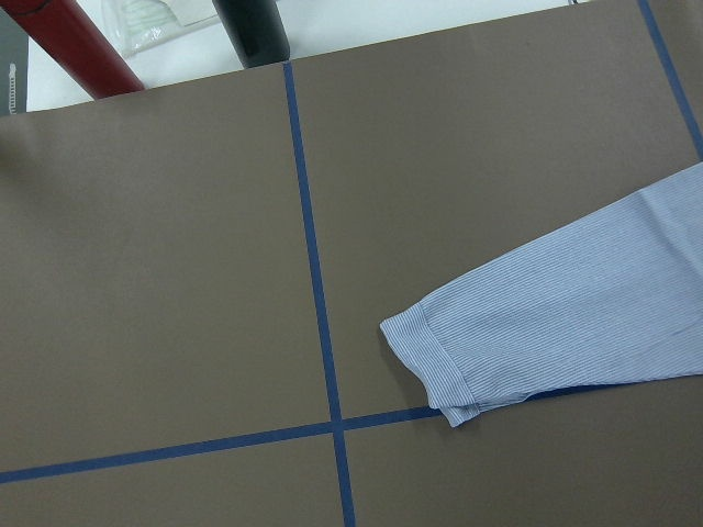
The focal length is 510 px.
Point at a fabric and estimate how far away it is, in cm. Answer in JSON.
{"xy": [594, 302], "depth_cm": 47.8}
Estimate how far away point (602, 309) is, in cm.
47.6
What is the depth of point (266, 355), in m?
0.49
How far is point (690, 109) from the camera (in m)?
0.52
